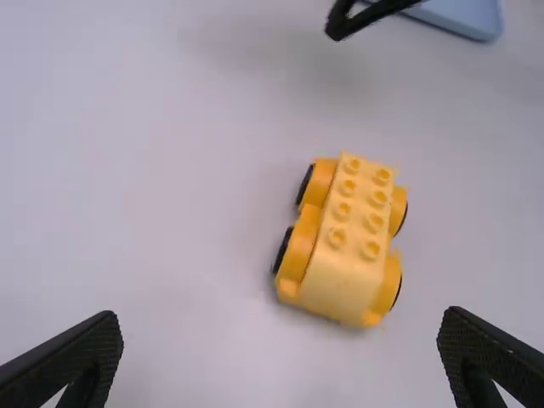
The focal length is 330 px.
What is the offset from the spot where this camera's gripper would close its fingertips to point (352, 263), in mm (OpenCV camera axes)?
(32, -10, 52)

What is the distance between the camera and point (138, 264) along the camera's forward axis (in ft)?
0.557

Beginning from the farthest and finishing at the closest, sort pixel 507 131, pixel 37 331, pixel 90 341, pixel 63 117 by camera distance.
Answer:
pixel 507 131 > pixel 63 117 > pixel 37 331 > pixel 90 341

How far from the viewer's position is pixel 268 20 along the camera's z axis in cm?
33.4

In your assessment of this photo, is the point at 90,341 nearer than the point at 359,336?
Yes

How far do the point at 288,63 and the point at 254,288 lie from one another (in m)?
0.213

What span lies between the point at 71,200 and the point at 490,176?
0.967ft

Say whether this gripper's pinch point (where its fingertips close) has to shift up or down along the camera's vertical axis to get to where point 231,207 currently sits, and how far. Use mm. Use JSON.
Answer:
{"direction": "up", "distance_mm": 34}

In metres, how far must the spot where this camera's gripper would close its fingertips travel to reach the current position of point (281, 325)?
0.076

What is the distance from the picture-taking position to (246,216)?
199mm

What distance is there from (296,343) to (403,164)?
0.158m

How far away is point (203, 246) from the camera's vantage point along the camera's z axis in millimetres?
182

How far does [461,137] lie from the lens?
0.934 ft

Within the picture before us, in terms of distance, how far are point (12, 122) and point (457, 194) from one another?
304mm

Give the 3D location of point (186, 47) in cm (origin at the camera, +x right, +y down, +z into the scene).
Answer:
(-8.0, -13.8, 28.4)

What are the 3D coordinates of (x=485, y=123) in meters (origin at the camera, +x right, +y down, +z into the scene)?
(0.191, -0.077, 0.304)

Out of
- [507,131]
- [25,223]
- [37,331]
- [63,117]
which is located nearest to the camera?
[37,331]

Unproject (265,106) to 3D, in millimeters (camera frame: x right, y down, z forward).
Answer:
(-11, -78, 258)

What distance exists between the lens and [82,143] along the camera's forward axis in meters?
0.206

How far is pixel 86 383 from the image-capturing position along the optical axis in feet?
0.267

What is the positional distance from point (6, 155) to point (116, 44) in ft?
0.429

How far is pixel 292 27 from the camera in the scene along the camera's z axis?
336 millimetres

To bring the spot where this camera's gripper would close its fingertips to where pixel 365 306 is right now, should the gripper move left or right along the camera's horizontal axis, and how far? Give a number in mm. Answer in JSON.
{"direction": "right", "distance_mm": 38}

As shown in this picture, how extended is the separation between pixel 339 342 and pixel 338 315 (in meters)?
0.020

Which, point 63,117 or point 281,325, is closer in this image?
point 281,325

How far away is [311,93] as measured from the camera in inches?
10.99
